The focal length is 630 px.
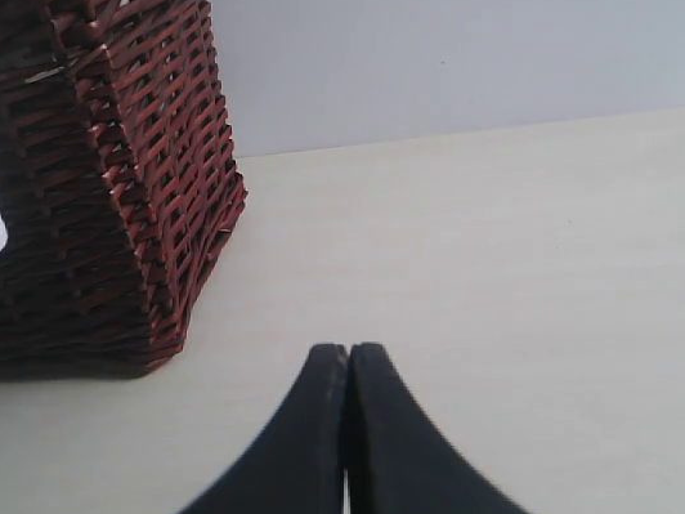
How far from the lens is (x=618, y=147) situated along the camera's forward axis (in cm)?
60.5

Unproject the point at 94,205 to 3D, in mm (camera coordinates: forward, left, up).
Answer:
(347, 135, 28)

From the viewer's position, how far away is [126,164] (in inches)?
13.57

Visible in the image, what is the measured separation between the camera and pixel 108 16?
1.018 feet

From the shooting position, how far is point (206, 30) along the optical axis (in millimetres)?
462

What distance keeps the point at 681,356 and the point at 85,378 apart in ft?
1.197

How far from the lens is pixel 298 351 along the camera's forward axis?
1.366 ft

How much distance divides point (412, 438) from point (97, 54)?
0.279 meters

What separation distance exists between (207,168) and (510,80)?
13.08 inches

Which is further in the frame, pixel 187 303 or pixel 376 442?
pixel 187 303

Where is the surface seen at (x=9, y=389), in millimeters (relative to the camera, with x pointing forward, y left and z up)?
(415, 212, -84)

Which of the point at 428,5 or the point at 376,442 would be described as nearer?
the point at 376,442

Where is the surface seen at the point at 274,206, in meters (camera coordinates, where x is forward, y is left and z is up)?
(0.582, 0.062, 0.046)

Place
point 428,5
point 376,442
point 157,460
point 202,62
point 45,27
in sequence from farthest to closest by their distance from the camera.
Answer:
point 428,5, point 202,62, point 157,460, point 45,27, point 376,442

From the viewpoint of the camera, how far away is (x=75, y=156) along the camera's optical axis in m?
0.328

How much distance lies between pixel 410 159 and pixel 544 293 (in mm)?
241

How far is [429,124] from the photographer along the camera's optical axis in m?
0.663

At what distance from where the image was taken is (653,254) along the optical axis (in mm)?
460

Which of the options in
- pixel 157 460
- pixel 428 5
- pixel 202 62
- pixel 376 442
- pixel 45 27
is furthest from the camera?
pixel 428 5

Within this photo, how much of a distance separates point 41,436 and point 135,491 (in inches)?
3.13

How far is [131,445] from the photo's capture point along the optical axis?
0.367m

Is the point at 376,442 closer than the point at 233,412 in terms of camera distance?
Yes

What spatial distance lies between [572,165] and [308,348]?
0.322 m
